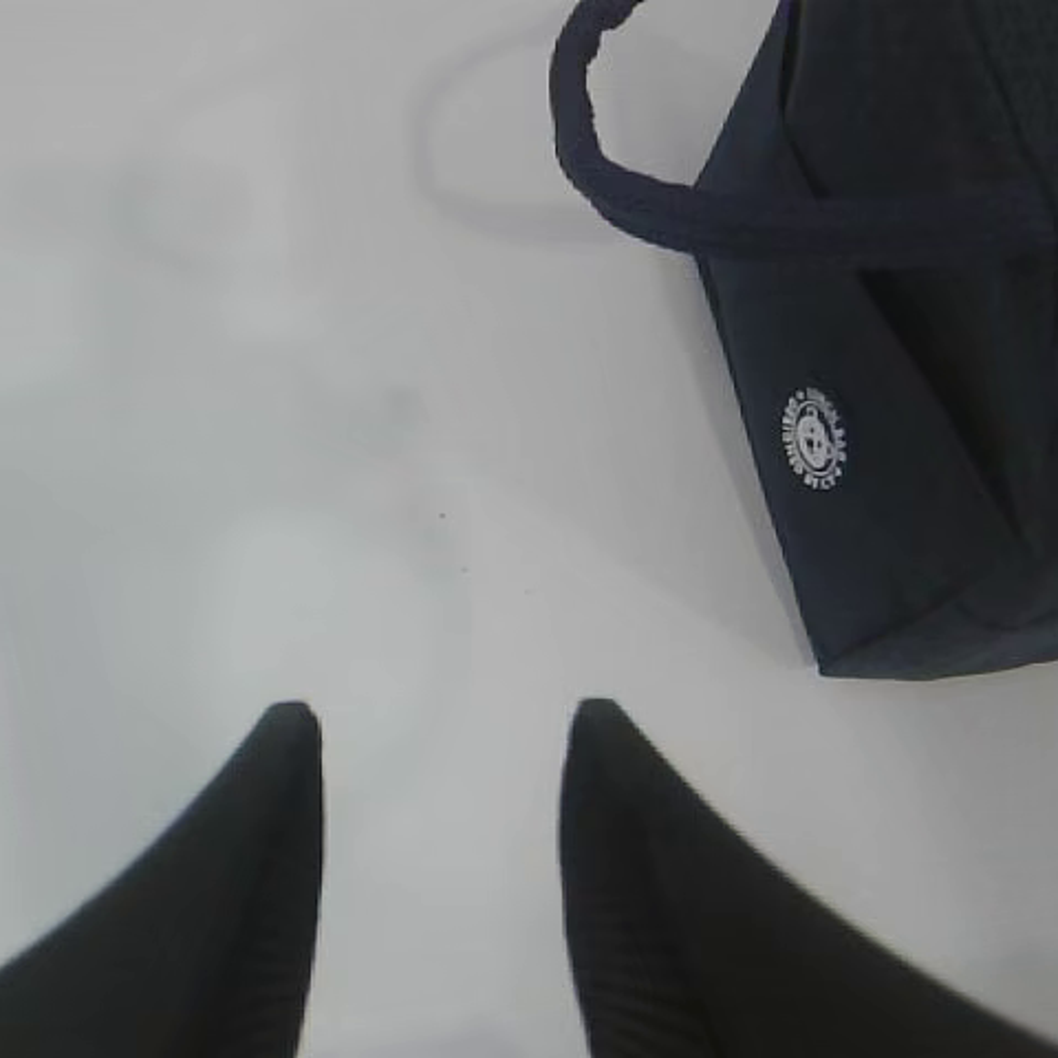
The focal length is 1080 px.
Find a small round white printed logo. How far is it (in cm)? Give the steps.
Pixel: (812, 435)
Edges: (815, 389), (815, 488)
Span in the image = 488 - 389 = 99 px
True span: about 3.4 cm
Depth = focal length * true span / span in the image = 1080 * 3.4 / 99 = 37.1 cm
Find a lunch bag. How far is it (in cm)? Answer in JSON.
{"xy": [900, 221], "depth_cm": 24.8}
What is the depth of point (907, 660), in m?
0.35
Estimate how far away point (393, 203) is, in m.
0.50
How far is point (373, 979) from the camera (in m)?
0.36
